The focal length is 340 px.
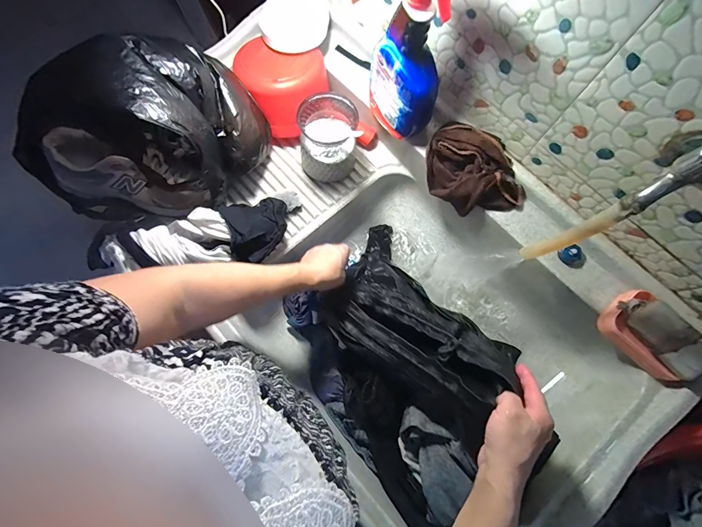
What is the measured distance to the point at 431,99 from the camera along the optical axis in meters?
0.535

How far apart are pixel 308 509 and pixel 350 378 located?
40.7 centimetres

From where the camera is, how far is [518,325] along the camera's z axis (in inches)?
27.30

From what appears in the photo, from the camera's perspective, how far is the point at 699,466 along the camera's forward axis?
1.648ft

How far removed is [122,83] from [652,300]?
795 mm

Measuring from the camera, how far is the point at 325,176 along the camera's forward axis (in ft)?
2.088

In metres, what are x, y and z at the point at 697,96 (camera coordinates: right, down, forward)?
(0.336, -0.162, 0.325)

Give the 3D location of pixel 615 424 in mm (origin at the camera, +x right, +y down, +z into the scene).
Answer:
(394, 239, 499)

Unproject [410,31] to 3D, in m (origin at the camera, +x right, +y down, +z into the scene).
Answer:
(0.079, -0.309, 0.447)

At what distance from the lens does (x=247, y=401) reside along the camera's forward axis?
236 mm

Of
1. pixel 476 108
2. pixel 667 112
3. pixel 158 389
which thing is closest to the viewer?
pixel 158 389

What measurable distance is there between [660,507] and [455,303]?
16.82 inches

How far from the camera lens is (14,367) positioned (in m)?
0.169

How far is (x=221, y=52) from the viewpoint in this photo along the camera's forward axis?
2.138 ft

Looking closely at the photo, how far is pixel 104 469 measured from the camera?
16.5 cm

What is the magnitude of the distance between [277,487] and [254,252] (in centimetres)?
37.9

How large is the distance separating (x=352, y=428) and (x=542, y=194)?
50.8 centimetres

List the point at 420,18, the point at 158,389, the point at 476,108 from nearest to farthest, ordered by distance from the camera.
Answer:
the point at 158,389, the point at 420,18, the point at 476,108

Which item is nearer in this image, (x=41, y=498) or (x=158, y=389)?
(x=41, y=498)

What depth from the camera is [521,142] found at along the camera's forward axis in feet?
1.746

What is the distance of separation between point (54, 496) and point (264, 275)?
310 millimetres

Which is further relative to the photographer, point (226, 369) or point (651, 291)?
point (651, 291)

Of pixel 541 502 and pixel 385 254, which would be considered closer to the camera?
pixel 541 502
